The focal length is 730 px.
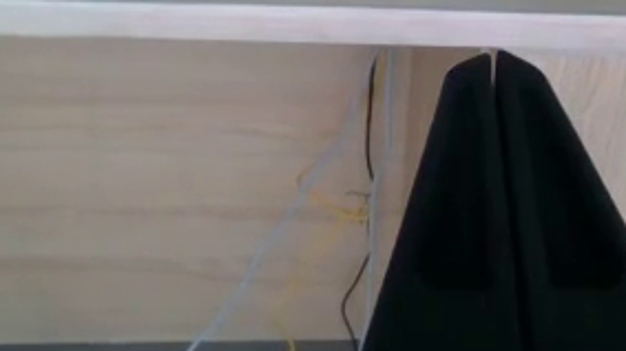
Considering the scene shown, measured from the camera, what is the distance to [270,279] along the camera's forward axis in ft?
3.62

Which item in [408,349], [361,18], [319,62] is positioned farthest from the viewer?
[319,62]

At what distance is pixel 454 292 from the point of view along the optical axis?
0.243 feet

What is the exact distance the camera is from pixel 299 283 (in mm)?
1109

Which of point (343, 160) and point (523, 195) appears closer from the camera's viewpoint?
point (523, 195)

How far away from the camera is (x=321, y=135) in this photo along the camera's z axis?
2.964 ft

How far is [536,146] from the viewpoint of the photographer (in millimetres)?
87

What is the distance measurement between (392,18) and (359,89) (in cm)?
54.8

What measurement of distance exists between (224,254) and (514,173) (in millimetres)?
1003

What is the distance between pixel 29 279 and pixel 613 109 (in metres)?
0.99

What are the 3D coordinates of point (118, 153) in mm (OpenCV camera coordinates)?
(-241, -30, 946)

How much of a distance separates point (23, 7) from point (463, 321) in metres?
0.28

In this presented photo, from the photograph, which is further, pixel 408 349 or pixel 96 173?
pixel 96 173

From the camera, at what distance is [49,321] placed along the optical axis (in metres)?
1.20

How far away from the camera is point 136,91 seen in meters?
0.88

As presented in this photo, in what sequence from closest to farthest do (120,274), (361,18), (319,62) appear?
(361,18) < (319,62) < (120,274)

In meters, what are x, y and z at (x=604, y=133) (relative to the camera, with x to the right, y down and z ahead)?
(0.136, -0.019, 0.322)

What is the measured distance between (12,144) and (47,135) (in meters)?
0.05

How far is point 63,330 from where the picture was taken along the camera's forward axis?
1210 millimetres

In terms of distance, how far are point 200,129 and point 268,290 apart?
1.052ft

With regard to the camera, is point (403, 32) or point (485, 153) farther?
point (403, 32)

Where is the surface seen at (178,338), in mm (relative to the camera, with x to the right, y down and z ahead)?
(-209, 255, 1209)

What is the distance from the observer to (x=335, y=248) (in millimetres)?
1051
